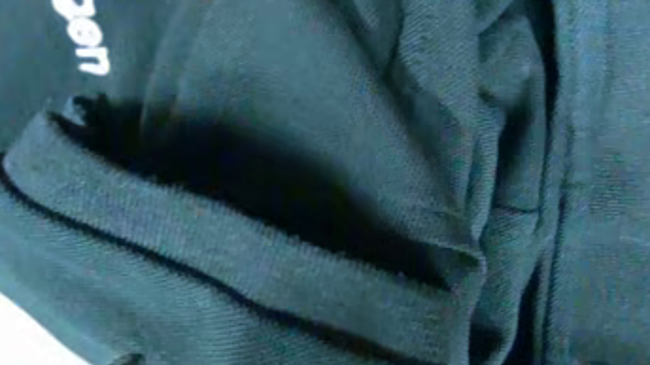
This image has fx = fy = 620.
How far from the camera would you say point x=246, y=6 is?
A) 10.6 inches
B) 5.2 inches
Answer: B
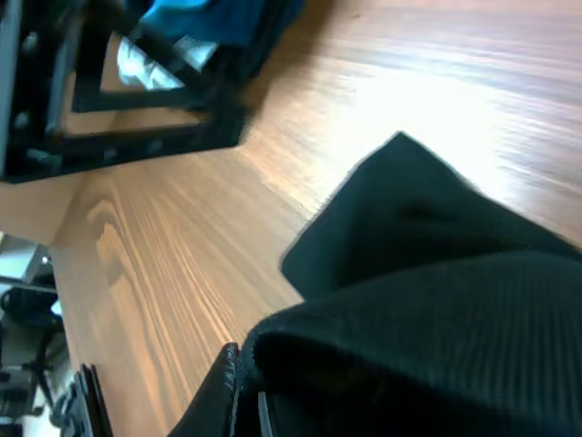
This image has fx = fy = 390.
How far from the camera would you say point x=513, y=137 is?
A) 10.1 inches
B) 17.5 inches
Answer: A
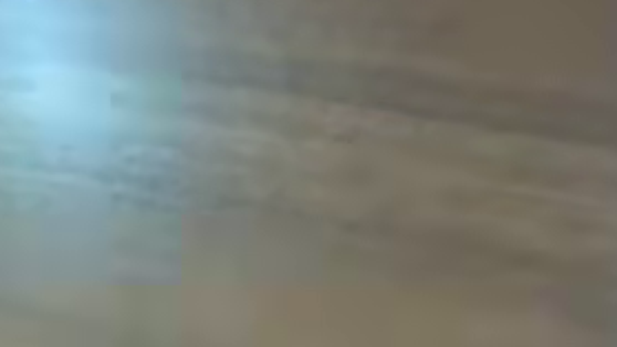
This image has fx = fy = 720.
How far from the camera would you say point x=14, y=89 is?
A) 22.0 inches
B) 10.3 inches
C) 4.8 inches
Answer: B
